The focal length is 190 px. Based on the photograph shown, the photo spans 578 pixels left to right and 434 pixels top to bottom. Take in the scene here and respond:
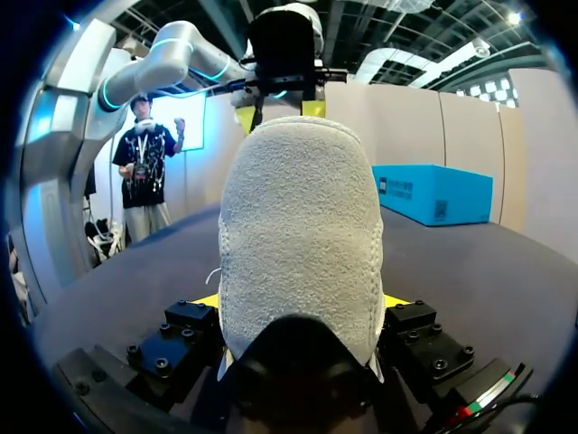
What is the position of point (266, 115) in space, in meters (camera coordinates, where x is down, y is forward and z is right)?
(-1.046, 1.630, -0.340)

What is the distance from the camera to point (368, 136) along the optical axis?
1.622 m

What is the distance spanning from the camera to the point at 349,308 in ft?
0.198

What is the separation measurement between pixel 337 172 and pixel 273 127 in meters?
0.031

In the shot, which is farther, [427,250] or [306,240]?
[427,250]

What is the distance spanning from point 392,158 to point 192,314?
6.348 ft

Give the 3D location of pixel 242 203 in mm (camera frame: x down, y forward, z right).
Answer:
(-7, 68, -22)

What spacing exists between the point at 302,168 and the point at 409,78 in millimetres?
5674

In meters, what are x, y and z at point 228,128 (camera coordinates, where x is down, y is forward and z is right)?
(-0.979, 1.715, -0.771)

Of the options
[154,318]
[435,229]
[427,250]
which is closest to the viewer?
[154,318]

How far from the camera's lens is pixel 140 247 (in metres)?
0.268

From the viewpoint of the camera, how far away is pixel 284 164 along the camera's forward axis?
0.066 metres

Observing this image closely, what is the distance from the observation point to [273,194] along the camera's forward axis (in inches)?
2.60

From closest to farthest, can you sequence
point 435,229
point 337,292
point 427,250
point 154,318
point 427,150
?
point 337,292
point 154,318
point 427,250
point 435,229
point 427,150

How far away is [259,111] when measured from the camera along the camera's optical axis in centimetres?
16.5

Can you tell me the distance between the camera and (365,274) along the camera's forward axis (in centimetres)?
6.4

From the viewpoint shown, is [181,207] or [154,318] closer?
[154,318]

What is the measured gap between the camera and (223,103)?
1.630m

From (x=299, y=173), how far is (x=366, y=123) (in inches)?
74.54

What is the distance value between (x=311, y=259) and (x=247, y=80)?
0.214 m

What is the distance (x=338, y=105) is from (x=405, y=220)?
1.498 meters

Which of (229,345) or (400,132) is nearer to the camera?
(229,345)

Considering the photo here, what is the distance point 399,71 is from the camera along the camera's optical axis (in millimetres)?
3170
